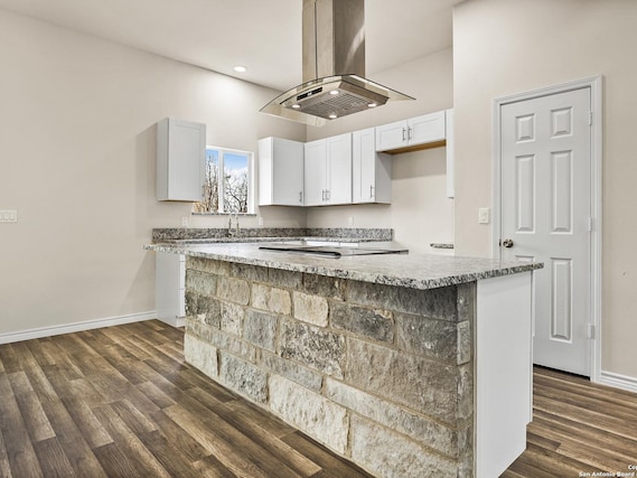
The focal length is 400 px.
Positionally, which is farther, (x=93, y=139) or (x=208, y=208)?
(x=208, y=208)

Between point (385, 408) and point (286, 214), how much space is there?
4432 millimetres

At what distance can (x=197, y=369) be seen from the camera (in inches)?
114

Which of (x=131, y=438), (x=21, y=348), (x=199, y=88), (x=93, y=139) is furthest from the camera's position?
(x=199, y=88)

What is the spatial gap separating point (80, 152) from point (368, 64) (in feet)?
11.0

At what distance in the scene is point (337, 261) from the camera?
1732mm

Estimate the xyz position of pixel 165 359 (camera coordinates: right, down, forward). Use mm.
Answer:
(-1182, 931, 3102)

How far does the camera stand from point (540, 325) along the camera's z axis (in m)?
3.00

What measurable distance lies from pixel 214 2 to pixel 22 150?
219 centimetres

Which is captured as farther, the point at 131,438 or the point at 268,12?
the point at 268,12

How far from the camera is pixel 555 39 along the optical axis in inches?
113

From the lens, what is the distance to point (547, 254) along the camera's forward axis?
2.94 metres

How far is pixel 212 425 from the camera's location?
81.6 inches

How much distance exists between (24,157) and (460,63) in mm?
3959

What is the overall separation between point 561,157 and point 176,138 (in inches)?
144

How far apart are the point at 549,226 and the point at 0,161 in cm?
456

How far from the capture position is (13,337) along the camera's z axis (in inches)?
143

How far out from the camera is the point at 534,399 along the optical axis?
7.89 feet

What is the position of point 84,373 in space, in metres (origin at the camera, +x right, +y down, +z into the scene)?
(-1.65, 0.94, 2.83)

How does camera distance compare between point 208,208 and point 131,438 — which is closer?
point 131,438

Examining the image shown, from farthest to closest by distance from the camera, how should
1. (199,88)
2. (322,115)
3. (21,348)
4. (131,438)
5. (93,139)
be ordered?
(199,88)
(93,139)
(21,348)
(322,115)
(131,438)

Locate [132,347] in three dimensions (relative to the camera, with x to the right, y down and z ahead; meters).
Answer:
(-1.59, 0.93, 3.43)

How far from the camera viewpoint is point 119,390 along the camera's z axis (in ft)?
8.32
